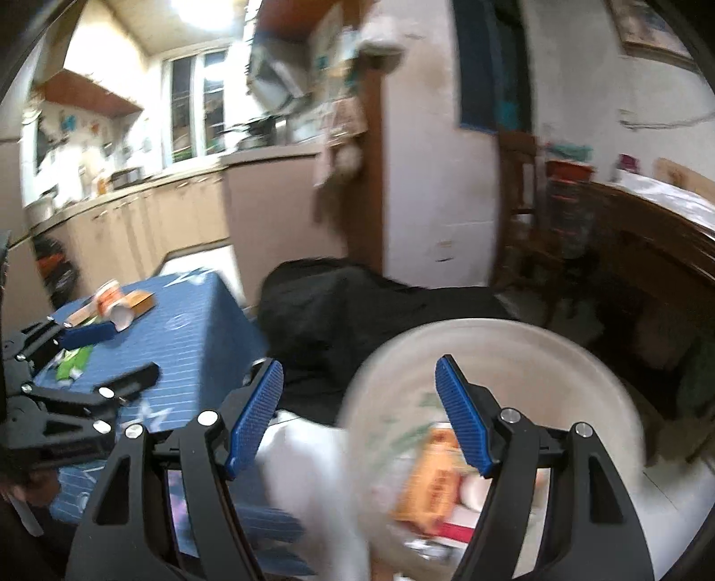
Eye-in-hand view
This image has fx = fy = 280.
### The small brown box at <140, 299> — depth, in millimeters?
372 mm.

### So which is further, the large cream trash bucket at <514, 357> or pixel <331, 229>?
Pixel <331, 229>.

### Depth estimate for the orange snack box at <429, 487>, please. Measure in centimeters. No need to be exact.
23 cm.

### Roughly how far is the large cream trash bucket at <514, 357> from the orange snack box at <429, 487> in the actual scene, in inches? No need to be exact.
6 in.

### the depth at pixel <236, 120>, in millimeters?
2231 mm.

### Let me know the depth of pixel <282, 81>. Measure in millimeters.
1368 mm.

